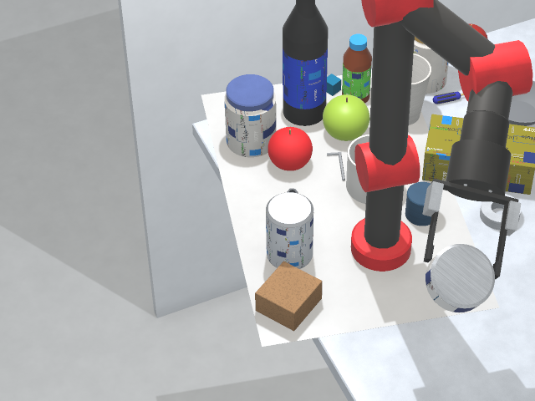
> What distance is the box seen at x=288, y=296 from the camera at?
about 2.1 metres
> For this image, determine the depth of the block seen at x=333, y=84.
about 2.4 metres
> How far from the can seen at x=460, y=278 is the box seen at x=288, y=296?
about 0.4 metres
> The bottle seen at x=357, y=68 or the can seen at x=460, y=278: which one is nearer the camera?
the can
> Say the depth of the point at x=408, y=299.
about 2.1 metres
